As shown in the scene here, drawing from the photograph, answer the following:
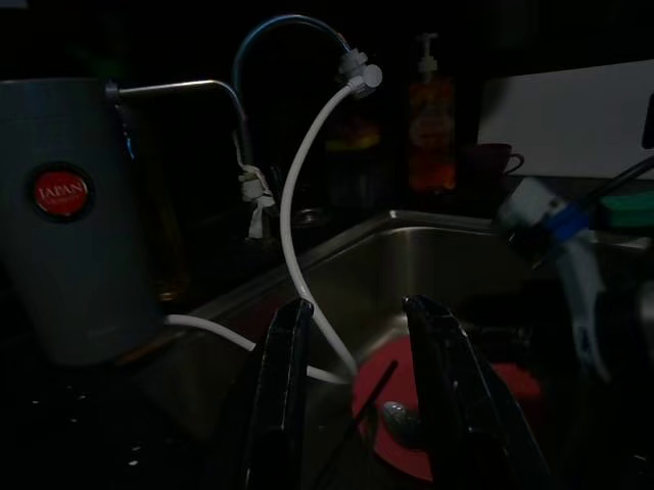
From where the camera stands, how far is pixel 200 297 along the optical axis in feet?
1.66

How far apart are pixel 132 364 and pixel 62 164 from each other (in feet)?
0.67

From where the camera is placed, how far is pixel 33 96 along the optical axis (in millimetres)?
317

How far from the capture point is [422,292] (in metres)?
0.72

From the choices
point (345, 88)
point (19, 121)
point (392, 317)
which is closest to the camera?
point (19, 121)

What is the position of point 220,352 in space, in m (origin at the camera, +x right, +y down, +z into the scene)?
(-0.127, 0.130, 0.485)

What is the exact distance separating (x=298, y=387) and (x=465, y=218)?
0.65 metres

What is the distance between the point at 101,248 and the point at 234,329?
0.621ft

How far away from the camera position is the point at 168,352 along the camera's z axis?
1.458ft

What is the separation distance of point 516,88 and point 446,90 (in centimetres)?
19.3

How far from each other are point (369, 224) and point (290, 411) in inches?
24.99

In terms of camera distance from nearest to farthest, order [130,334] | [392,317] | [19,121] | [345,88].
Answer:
[19,121] → [130,334] → [345,88] → [392,317]

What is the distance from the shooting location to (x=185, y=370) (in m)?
0.45

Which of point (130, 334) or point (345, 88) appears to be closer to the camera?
point (130, 334)

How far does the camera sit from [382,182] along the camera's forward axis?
2.481 feet

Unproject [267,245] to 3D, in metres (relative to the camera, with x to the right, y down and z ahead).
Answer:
(-0.090, 0.006, 0.608)

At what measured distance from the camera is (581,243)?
0.872ft

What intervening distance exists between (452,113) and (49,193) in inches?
24.71

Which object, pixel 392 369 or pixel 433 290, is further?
pixel 433 290

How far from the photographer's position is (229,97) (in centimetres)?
39.1

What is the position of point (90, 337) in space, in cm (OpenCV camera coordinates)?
(-22.1, 9.0, 38.5)

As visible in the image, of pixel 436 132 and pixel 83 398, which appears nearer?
pixel 83 398

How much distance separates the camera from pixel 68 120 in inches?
13.35
